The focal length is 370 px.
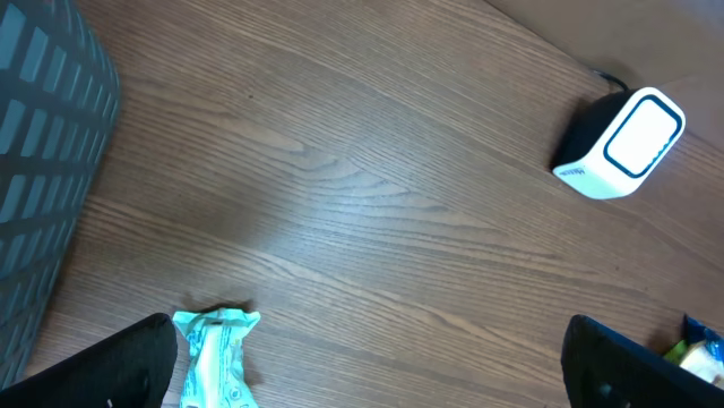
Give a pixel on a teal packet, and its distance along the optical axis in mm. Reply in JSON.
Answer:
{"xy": [222, 358], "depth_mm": 336}

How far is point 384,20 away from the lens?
417mm

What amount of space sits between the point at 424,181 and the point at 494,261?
143mm

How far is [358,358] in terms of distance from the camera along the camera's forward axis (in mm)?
424

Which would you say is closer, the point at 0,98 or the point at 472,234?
the point at 0,98

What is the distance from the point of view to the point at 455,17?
0.443 m

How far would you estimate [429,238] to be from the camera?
1.459 feet

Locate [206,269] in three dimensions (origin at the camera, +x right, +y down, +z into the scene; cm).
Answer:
(-16.1, 6.5, 37.3)

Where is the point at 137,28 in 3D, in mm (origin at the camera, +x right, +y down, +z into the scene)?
(-217, -168, 347)

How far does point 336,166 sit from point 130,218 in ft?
0.689

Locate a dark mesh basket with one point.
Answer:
[46, 170]

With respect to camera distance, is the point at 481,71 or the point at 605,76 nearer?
the point at 481,71

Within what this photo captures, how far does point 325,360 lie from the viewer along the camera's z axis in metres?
0.413

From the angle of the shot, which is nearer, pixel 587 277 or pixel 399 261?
pixel 399 261

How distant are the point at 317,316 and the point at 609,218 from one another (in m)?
0.436

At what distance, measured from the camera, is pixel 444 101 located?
443 mm

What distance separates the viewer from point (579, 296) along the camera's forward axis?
0.517 meters

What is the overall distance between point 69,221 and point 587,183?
56.3cm

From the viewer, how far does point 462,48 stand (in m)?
0.447
